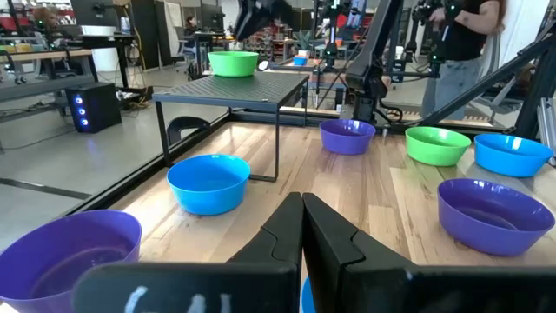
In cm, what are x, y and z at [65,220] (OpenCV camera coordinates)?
(-23.5, 6.7, 30.5)

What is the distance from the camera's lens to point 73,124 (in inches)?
133.51

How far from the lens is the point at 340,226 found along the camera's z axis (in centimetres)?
7.6

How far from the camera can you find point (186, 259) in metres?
0.311

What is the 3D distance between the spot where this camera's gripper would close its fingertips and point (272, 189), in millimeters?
347

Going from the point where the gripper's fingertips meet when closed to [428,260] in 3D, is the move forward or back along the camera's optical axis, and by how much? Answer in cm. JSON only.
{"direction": "forward", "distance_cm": 20.7}

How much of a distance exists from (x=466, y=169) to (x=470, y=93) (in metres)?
0.220

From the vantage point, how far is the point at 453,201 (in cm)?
39.7

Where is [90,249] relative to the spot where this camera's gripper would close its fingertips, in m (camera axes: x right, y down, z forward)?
(-0.221, 0.082, 0.201)

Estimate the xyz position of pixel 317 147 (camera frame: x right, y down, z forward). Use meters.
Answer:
(0.082, -0.026, 0.621)

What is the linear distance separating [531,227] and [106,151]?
3.099 meters

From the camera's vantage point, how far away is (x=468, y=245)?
33.6 cm

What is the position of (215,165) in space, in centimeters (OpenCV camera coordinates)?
(-10.6, 1.1, 46.1)

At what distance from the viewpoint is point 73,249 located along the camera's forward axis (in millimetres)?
305

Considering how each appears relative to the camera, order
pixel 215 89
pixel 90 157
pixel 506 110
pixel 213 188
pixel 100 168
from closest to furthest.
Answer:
pixel 213 188 → pixel 215 89 → pixel 100 168 → pixel 90 157 → pixel 506 110

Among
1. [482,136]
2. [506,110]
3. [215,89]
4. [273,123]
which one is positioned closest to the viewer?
[215,89]

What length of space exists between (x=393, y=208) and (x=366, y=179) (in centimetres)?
8.7

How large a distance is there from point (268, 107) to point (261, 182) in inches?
5.07

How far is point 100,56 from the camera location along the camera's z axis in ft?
13.596

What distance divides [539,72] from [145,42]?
14.667ft

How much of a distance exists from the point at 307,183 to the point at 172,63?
4.394 metres

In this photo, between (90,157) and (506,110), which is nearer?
(90,157)

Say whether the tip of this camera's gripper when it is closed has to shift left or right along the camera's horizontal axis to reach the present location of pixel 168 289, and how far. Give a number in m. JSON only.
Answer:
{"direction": "left", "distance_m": 0.024}

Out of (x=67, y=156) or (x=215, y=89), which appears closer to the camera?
(x=215, y=89)

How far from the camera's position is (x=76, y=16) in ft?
10.971

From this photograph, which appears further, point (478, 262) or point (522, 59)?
point (522, 59)

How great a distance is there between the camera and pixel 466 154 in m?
0.597
